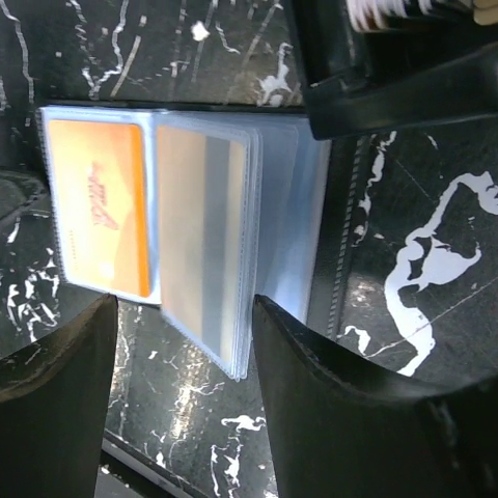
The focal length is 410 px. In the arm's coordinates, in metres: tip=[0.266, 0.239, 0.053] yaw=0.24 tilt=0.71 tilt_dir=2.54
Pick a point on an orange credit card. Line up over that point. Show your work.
Orange credit card: at (95, 156)
Spot straight below the gripper: (209, 286)
Gap right in the image ≈ -0.068 m
Gap up in the image ≈ 0.046 m
Image right, in the arm's axes = (cos(yaw), sin(yaw)) = (cos(0.24), sin(0.24)) = (0.971, 0.238)
Image up, in the arm's axes = (-sin(yaw), cos(yaw)) = (-0.238, 0.971)
Move = gap right · image right + gap up · image up = -0.068 · (0.971, 0.238) + 0.046 · (-0.238, 0.971) = (-0.077, 0.028) m
Target = tip + move = (0.266, 0.239) + (-0.077, 0.028) = (0.189, 0.267) m
Distance to move = √((-0.077)² + 0.028²) = 0.082 m
Lined up before the move (within 0.02 m)? 0.082 ≥ 0.02, so no
